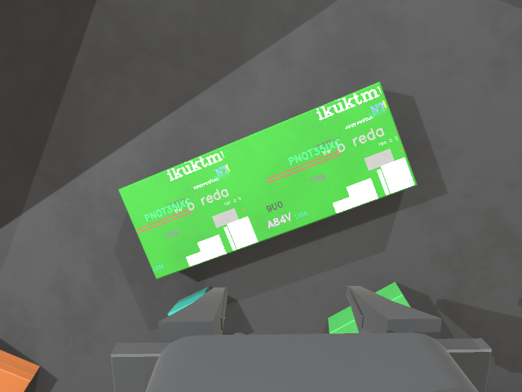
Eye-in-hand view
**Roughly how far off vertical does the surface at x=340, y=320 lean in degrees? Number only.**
0

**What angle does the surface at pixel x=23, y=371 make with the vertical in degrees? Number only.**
0

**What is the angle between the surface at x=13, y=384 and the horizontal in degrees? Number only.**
16

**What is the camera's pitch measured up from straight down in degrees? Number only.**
11

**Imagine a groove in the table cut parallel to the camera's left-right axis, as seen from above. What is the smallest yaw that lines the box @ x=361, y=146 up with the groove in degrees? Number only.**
22

